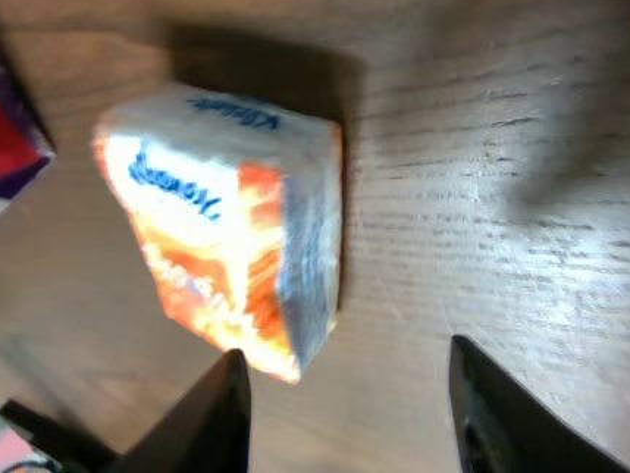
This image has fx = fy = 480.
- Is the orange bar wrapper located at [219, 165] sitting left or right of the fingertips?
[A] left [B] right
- [A]
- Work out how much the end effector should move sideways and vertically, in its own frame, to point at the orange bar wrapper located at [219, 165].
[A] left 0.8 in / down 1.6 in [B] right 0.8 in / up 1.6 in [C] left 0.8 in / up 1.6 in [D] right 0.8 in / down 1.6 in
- [C]
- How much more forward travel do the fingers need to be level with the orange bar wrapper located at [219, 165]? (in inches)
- 0.5 in.
